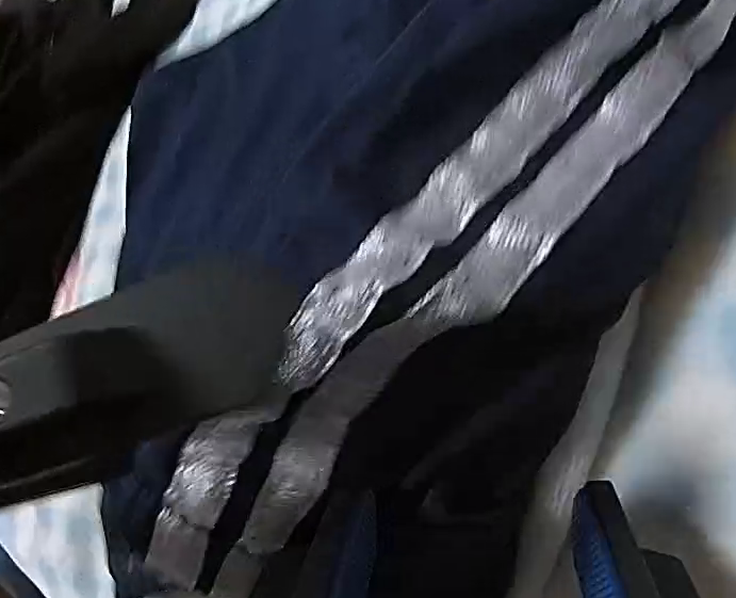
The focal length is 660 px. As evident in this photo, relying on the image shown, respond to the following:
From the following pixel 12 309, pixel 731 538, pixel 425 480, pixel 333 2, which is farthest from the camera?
pixel 12 309

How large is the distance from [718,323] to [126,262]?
27.9 centimetres

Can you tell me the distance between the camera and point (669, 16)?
0.105 m

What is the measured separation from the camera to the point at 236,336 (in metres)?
0.101

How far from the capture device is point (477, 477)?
12.5cm

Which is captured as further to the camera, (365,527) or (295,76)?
(295,76)

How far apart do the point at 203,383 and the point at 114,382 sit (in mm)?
14

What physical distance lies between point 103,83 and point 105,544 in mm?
290

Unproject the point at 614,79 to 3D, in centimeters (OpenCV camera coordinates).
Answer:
(4.3, -4.1, 10.9)

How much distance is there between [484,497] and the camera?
12.7cm

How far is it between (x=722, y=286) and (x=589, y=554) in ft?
0.180

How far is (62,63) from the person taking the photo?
1.280 feet

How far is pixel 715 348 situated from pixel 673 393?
0.012 metres

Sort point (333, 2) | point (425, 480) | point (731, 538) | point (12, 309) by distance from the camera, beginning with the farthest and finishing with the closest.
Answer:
point (12, 309) > point (333, 2) > point (425, 480) > point (731, 538)

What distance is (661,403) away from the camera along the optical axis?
11.3 cm

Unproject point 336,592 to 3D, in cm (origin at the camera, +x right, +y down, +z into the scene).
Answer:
(-0.6, 4.2, 8.9)

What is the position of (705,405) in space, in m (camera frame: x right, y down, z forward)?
(0.061, 0.019, 0.106)

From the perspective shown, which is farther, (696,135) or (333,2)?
(333,2)

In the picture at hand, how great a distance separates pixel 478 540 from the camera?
0.127 meters

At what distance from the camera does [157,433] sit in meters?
0.096

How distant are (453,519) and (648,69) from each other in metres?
0.096

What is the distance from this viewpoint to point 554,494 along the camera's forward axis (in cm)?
12.5
